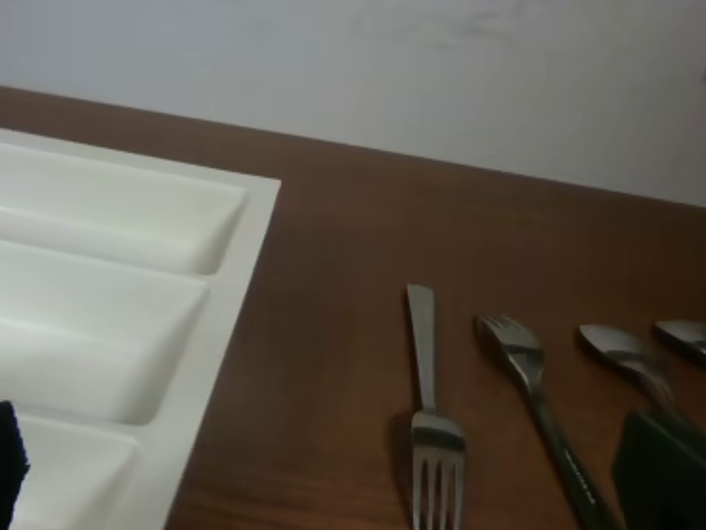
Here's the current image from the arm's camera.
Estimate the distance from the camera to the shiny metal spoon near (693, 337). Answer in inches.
Around 16.4 in.

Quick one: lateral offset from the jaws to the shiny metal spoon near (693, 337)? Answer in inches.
Right by 10.1 in.

